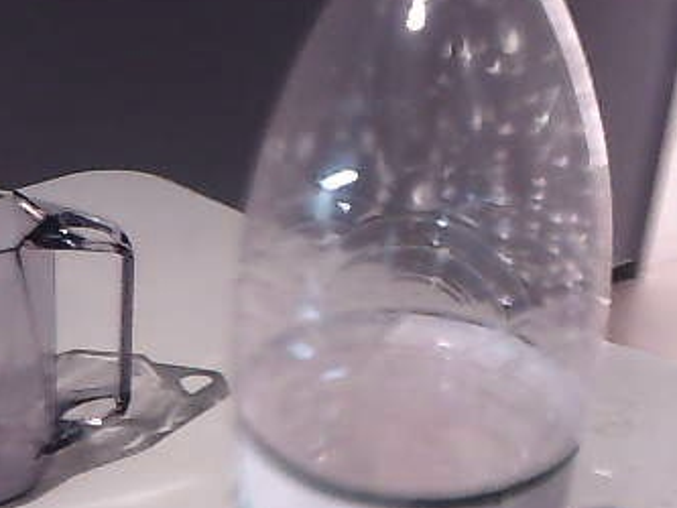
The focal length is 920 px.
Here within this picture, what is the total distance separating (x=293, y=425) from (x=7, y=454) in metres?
0.212

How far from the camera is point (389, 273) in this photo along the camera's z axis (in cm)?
14.6

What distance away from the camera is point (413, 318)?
0.147 metres

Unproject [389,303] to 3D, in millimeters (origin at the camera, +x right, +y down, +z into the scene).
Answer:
(8, 8, 147)

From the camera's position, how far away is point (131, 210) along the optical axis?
63.2 cm

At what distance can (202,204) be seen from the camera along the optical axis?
0.650m

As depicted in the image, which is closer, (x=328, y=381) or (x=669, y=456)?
(x=328, y=381)

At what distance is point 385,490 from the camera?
0.146 meters

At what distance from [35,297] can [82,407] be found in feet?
0.243

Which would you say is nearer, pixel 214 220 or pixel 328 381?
pixel 328 381

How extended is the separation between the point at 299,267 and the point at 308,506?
4.0 centimetres

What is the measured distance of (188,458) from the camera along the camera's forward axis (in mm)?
367

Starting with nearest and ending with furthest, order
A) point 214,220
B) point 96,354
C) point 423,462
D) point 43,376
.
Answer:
1. point 423,462
2. point 43,376
3. point 96,354
4. point 214,220

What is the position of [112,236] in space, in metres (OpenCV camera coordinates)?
(-0.082, -0.007, 0.335)

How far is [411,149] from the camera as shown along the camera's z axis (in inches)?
5.64

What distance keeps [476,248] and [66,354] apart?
340 millimetres

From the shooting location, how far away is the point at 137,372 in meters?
0.430
